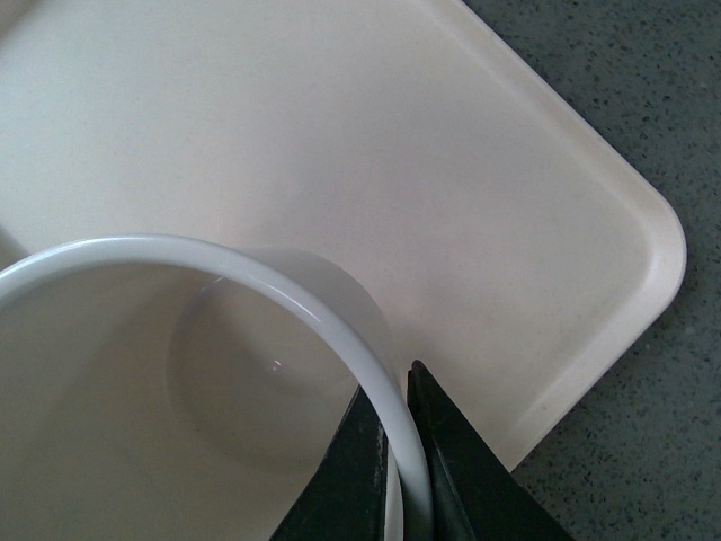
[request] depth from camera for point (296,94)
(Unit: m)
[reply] 0.199 m
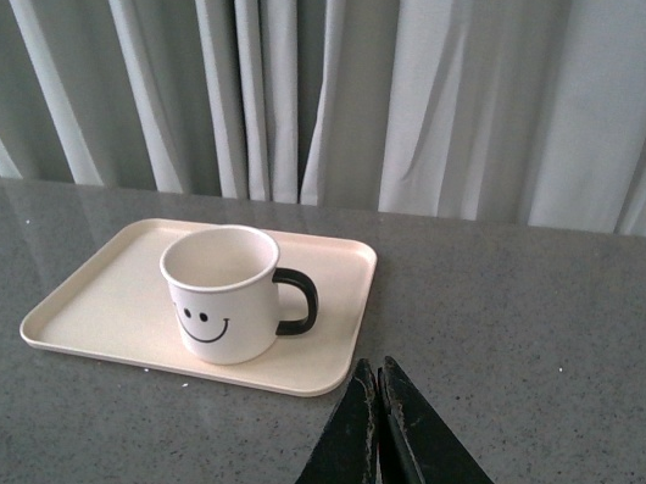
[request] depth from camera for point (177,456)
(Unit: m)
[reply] 0.337 m
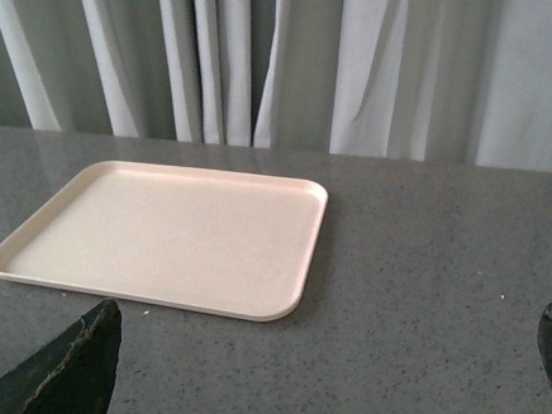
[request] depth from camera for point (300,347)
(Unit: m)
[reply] 0.402 m
